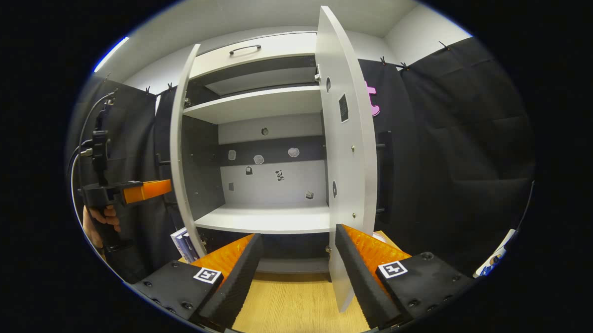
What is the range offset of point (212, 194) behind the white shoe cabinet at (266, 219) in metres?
0.092 m.
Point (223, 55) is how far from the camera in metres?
0.397 m.
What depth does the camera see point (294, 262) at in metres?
0.530 m.
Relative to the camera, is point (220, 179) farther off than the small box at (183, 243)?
Yes.
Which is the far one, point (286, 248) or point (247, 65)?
Point (286, 248).
